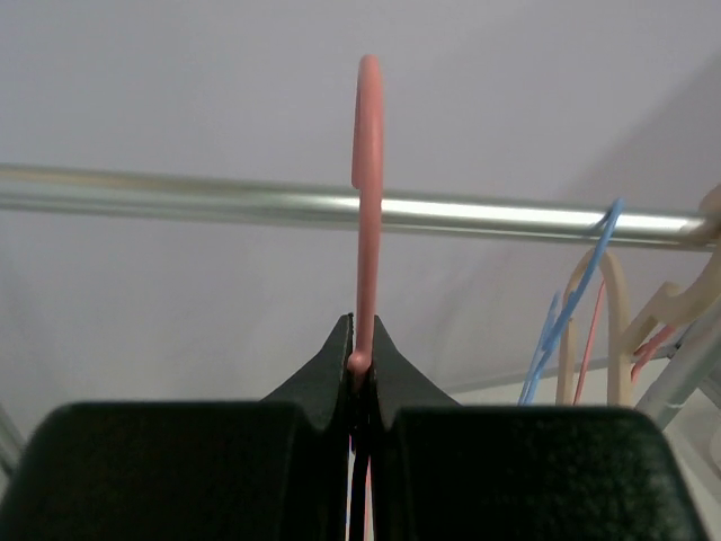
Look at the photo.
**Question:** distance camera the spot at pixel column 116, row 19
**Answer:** 13.3 inches

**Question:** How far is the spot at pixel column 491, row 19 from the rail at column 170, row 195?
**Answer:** 14.5 inches

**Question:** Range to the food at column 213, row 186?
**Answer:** The camera can't see the food from here.

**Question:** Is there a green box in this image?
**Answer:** no

